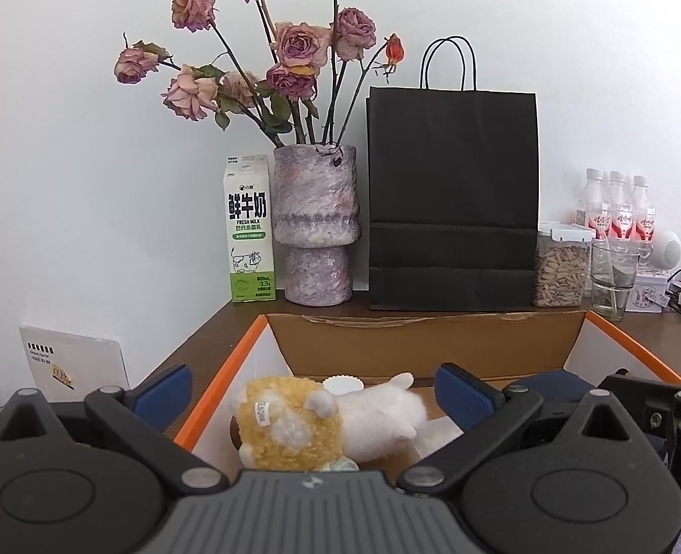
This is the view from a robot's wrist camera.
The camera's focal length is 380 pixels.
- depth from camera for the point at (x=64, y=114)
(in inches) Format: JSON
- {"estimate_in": 25.7}
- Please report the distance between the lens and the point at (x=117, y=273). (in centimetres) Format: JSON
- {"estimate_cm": 73.8}
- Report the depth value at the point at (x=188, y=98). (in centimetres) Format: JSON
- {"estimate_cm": 41.1}
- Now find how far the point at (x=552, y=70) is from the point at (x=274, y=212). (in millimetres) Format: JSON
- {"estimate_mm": 568}
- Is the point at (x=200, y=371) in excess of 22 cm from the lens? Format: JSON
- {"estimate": true}
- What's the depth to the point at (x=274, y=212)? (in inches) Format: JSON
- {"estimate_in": 22.5}
